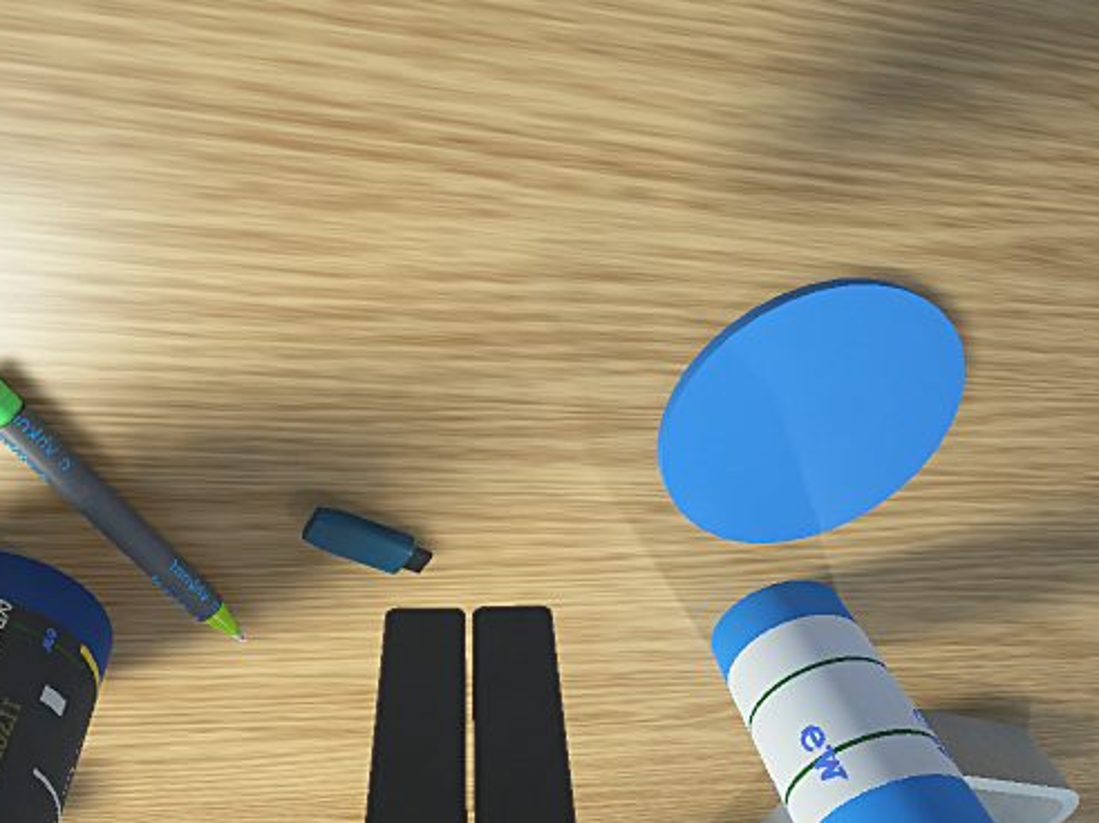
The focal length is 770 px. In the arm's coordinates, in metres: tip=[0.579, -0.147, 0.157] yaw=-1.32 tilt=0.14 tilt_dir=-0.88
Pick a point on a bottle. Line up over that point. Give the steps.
Bottle: pixel (883, 806)
Spot straight below the gripper: (419, 339)
Gap right in the image: about 0.108 m
Gap up in the image: about -0.103 m
Image right, in the arm's axes = (cos(yaw), sin(yaw)) = (cos(-1.32), sin(-1.32)) = (0.248, -0.969)
Image up, in the arm's axes = (-sin(yaw), cos(yaw)) = (0.969, 0.248)
Move = gap right * image right + gap up * image up = 0.108 * (0.248, -0.969) + (-0.103) * (0.969, 0.248) = (-0.073, -0.130) m
New position = tip + move = (0.579, -0.147) + (-0.073, -0.130) = (0.506, -0.277) m
Length of the move = sqrt((-0.073)^2 + (-0.130)^2) = 0.149 m
Lined up before moving (within 0.02 m)? 0.149 >= 0.02, so no
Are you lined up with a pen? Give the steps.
Pen: pixel (92, 497)
Spot straight below the gripper: (419, 339)
Gap right in the image: about -0.080 m
Gap up in the image: about -0.033 m
Image right, in the arm's axes = (cos(yaw), sin(yaw)) = (cos(-1.32), sin(-1.32)) = (0.248, -0.969)
Image up, in the arm's axes = (-sin(yaw), cos(yaw)) = (0.969, 0.248)
Move = gap right * image right + gap up * image up = -0.080 * (0.248, -0.969) + (-0.033) * (0.969, 0.248) = (-0.052, 0.069) m
New position = tip + move = (0.579, -0.147) + (-0.052, 0.069) = (0.527, -0.078) m
Length of the move = sqrt((-0.052)^2 + 0.069^2) = 0.086 m
Lined up (within 0.02 m)? 0.086 >= 0.02, so no
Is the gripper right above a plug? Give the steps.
Plug: pixel (363, 542)
Spot straight below the gripper: (419, 339)
Gap right in the image: about -0.018 m
Gap up in the image: about -0.057 m
Image right, in the arm's axes = (cos(yaw), sin(yaw)) = (cos(-1.32), sin(-1.32)) = (0.248, -0.969)
Image up, in the arm's axes = (-sin(yaw), cos(yaw)) = (0.969, 0.248)
Move = gap right * image right + gap up * image up = -0.018 * (0.248, -0.969) + (-0.057) * (0.969, 0.248) = (-0.060, 0.003) m
New position = tip + move = (0.579, -0.147) + (-0.060, 0.003) = (0.519, -0.144) m
Length of the move = sqrt((-0.060)^2 + 0.003^2) = 0.060 m
Lined up (within 0.02 m)? 0.060 >= 0.02, so no
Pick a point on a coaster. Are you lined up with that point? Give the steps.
Coaster: pixel (811, 410)
Spot straight below the gripper: (419, 339)
Gap right in the image: about 0.106 m
Gap up in the image: about -0.027 m
Image right, in the arm's axes = (cos(yaw), sin(yaw)) = (cos(-1.32), sin(-1.32)) = (0.248, -0.969)
Image up, in the arm's axes = (-sin(yaw), cos(yaw)) = (0.969, 0.248)
Move = gap right * image right + gap up * image up = 0.106 * (0.248, -0.969) + (-0.027) * (0.969, 0.248) = (0.000, -0.109) m
New position = tip + move = (0.579, -0.147) + (0.000, -0.109) = (0.579, -0.256) m
Length of the move = sqrt(0.000^2 + (-0.109)^2) = 0.109 m
Lined up (within 0.02 m)? 0.109 >= 0.02, so no
